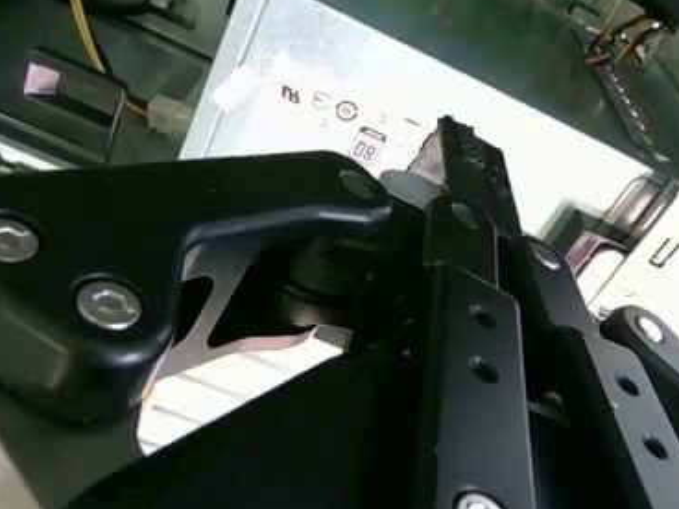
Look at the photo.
[request] Out of the spot at 488,260 and the spot at 272,458, which one is the farther away?
[reply] The spot at 488,260
[request] ok so the spot at 545,255 and the spot at 83,373, which one is further away from the camera in this shot
[reply] The spot at 545,255
[request] Please tell me the depth of the spot at 305,165 as seen from the camera. I need it in millimetres.
[reply] About 112 mm
[request] How far from the camera would you say the spot at 436,201 is? I need it in millimetres.
[reply] About 121 mm
[request] So how far away from us is the spot at 447,203 in this picture? I need it in millimetres.
[reply] About 121 mm
